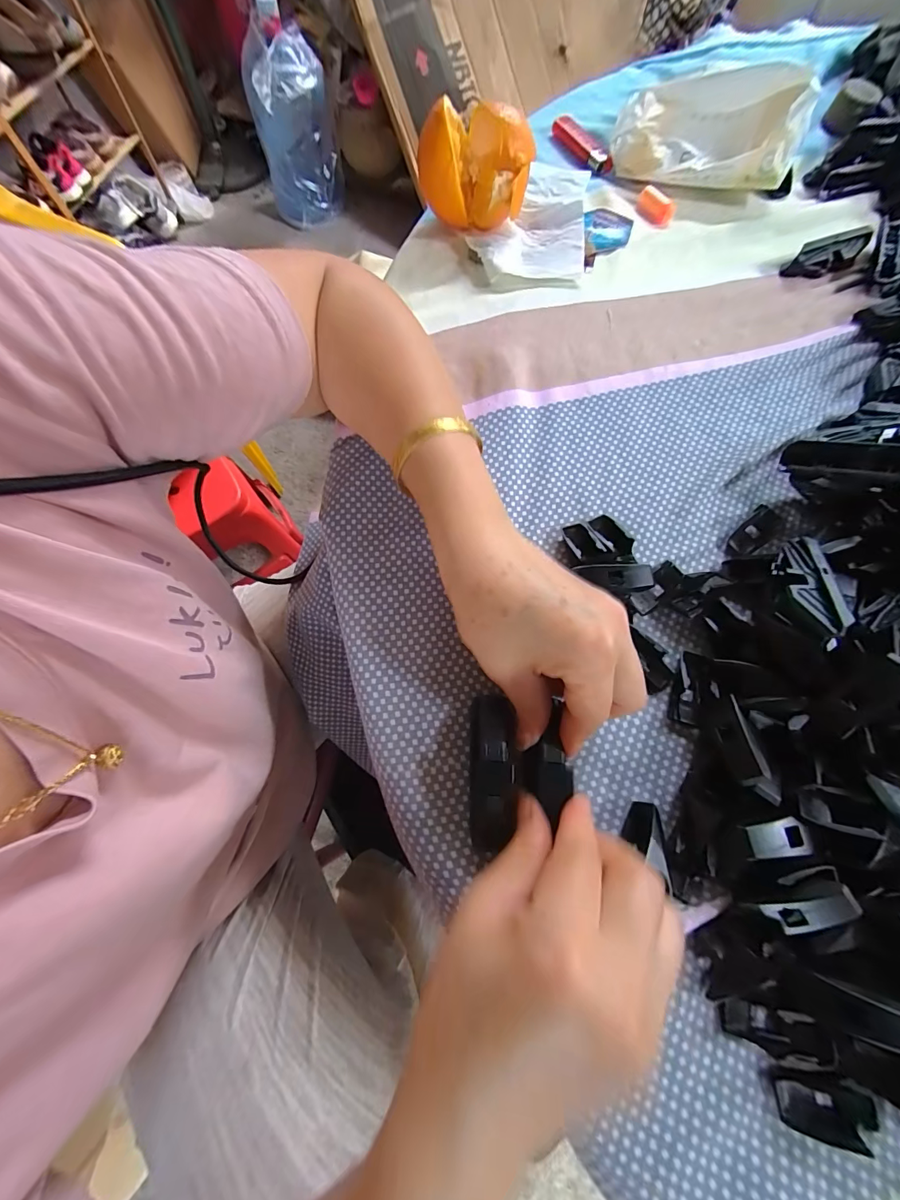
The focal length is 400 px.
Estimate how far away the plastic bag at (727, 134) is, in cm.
34.6
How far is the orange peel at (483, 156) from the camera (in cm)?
31.7
